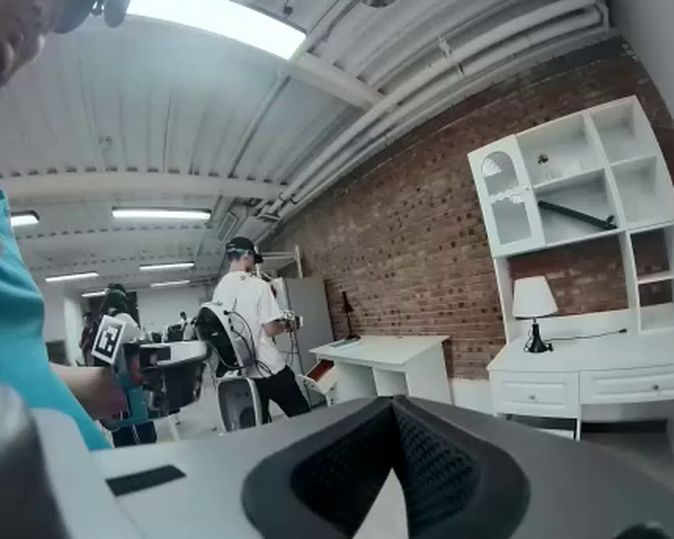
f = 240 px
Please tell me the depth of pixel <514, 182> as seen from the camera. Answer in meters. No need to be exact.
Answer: 0.99 meters
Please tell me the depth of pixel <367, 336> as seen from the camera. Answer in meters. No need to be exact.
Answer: 2.40 meters
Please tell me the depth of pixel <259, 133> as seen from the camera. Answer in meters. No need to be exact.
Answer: 2.26 meters
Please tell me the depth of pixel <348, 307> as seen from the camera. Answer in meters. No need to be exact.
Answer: 2.46 meters
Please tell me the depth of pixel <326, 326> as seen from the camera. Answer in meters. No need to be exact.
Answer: 2.82 meters
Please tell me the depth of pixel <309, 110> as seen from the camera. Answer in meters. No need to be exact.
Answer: 2.02 meters
